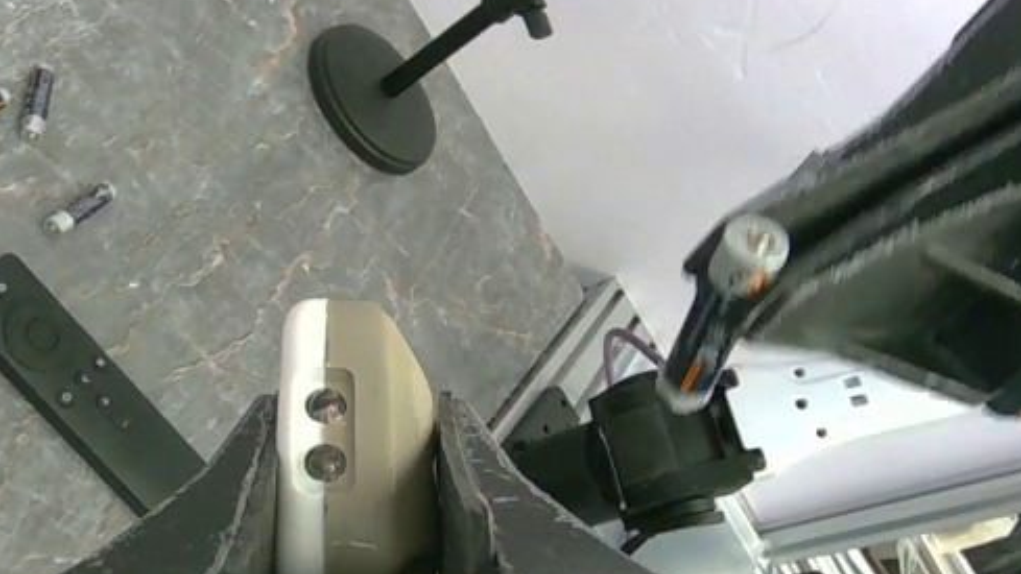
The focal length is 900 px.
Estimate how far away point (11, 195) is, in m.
0.398
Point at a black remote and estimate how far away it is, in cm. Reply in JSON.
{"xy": [3, 305], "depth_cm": 36.2}
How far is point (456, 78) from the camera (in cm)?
76.9
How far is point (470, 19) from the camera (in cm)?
58.2
